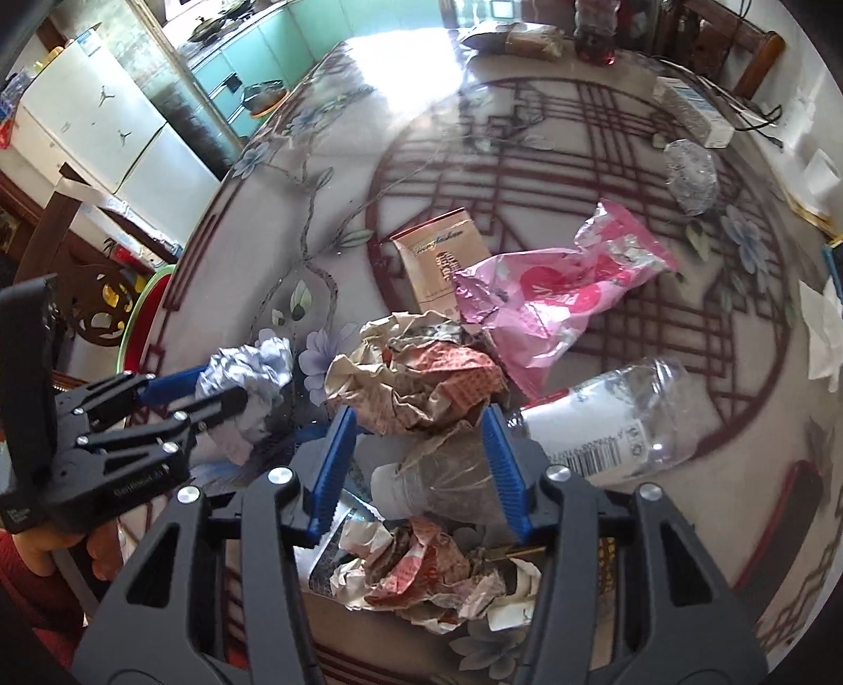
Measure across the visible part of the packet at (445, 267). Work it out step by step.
True span ~ 5.3 cm
Edge pixels: (411, 283), (487, 249)
Span in the image = sqrt((487 - 411)**2 + (283 - 249)**2) = 83 px
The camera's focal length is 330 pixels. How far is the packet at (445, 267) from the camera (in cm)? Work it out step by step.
Distance = focal length * true span / span in the image = 330 * 5.3 / 83 = 21.1 cm
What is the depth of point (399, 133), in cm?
29.1
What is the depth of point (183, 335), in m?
0.260
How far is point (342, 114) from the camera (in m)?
0.329
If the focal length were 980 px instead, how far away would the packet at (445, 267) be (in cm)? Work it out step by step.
Distance = focal length * true span / span in the image = 980 * 5.3 / 83 = 62.6 cm
